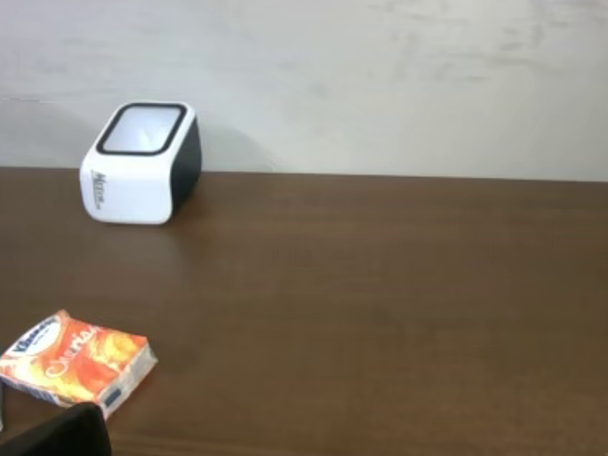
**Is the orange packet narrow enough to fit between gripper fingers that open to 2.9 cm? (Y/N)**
N

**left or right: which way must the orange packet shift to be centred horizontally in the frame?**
right

